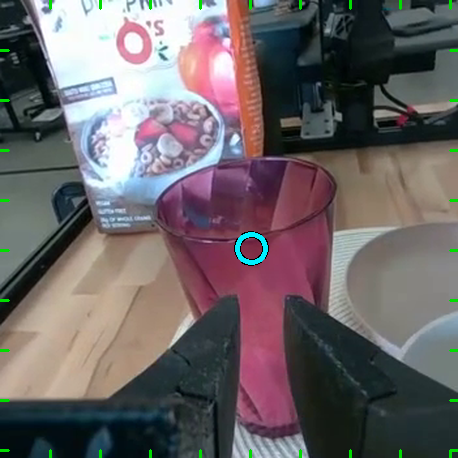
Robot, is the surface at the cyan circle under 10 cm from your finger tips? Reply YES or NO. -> YES
